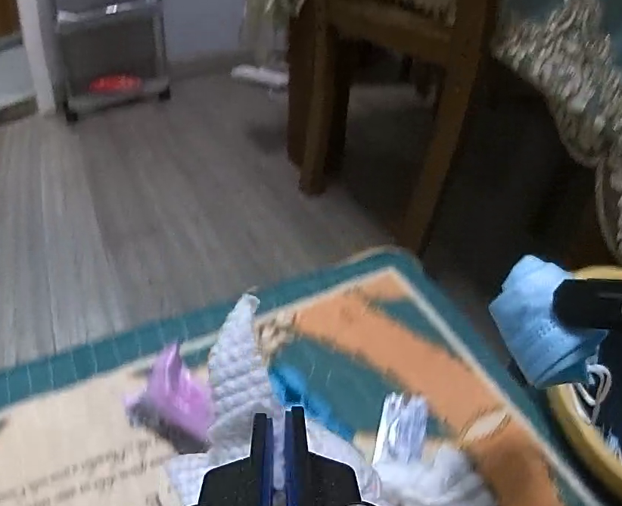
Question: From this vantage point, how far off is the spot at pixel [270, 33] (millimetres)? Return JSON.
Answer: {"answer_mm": 876}

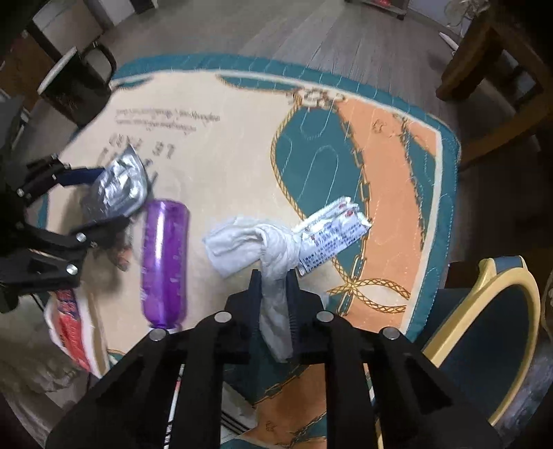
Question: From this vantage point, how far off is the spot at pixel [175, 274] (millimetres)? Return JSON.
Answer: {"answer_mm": 131}

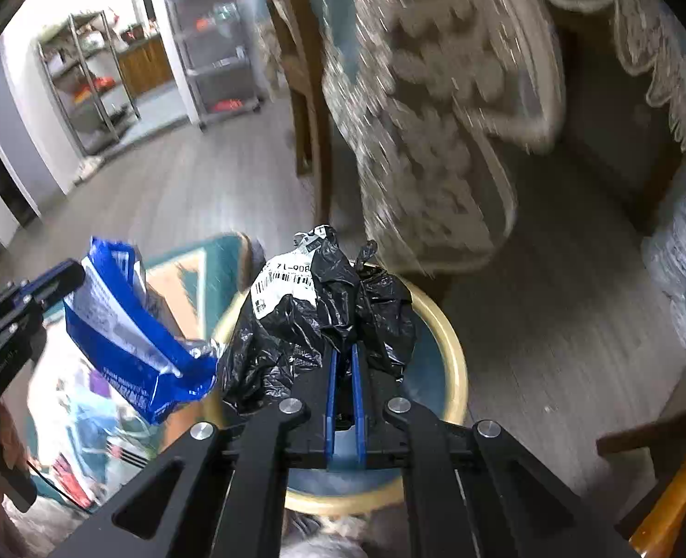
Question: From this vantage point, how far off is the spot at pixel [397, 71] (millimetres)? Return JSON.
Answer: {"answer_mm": 125}

